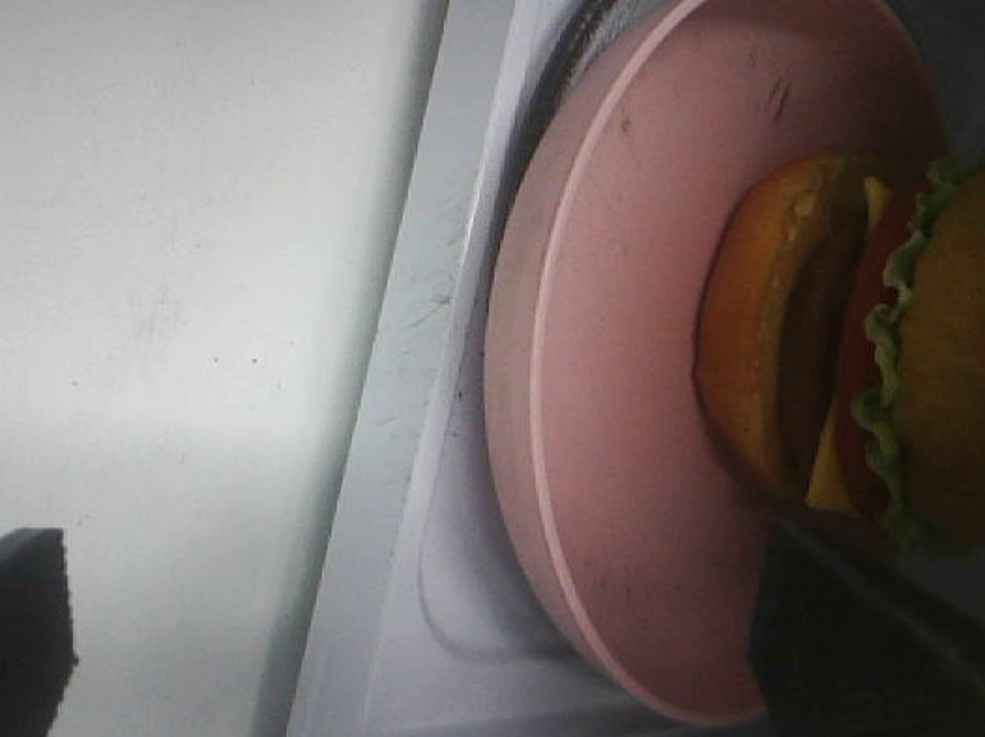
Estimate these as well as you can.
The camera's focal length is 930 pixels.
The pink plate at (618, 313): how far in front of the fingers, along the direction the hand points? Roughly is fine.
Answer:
6 inches
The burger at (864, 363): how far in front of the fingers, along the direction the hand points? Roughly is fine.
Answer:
5 inches
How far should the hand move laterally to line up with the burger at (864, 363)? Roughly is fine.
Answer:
5 inches to the right
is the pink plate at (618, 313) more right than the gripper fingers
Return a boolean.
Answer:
true
